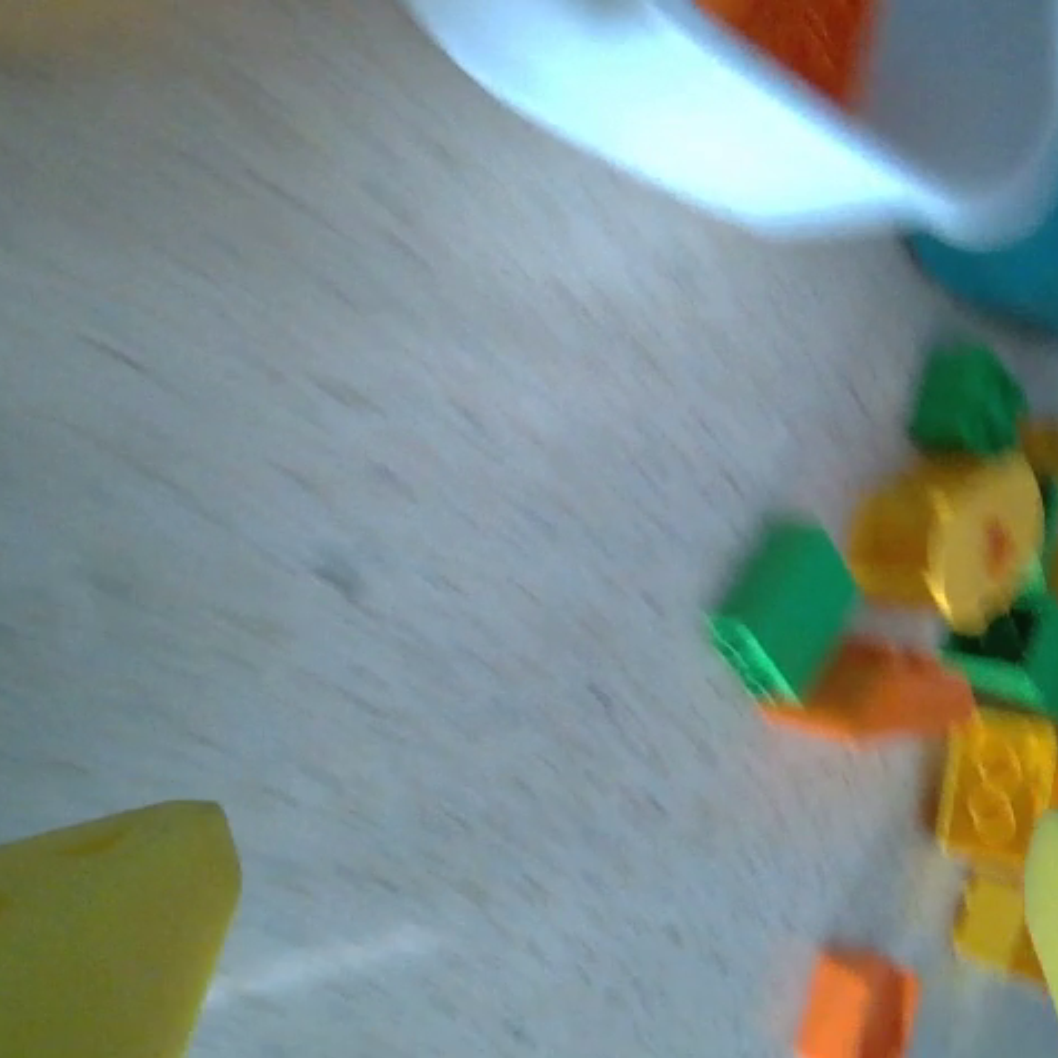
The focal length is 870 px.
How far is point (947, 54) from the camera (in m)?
0.22
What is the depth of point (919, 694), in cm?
23.8
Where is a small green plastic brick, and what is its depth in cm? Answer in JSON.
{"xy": [776, 627], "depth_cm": 22.3}
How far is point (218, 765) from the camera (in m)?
0.15
